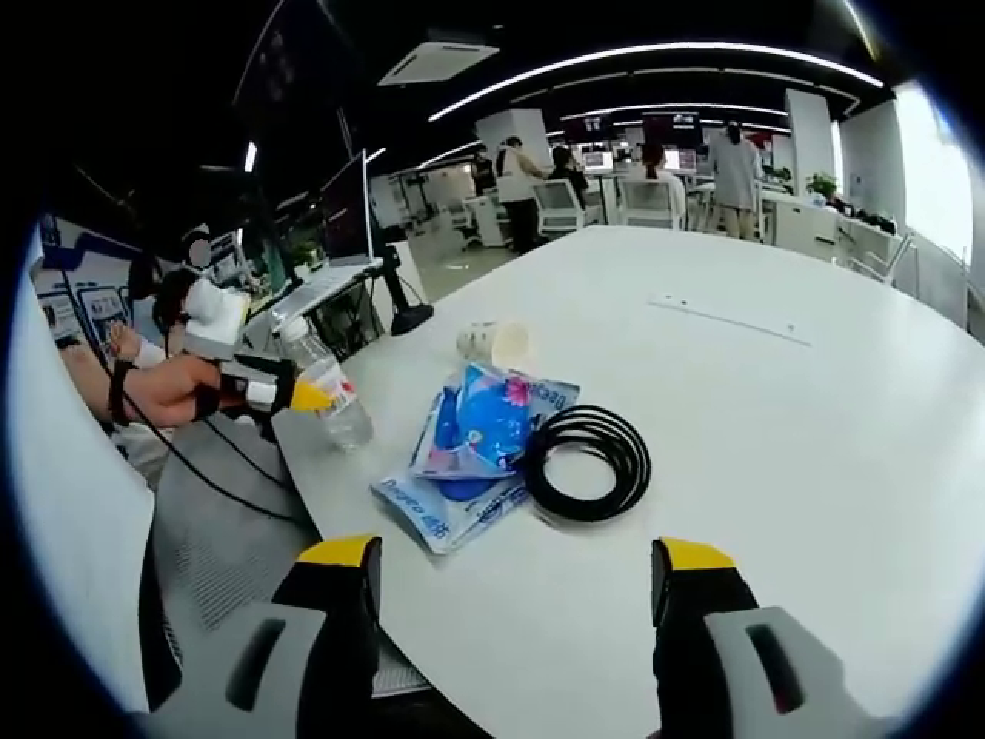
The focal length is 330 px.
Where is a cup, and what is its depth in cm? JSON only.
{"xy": [500, 345], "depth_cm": 40.3}
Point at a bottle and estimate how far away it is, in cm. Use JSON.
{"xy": [347, 419], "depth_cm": 34.2}
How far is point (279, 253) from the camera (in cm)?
112.6
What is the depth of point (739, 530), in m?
0.192
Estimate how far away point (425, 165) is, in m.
4.387
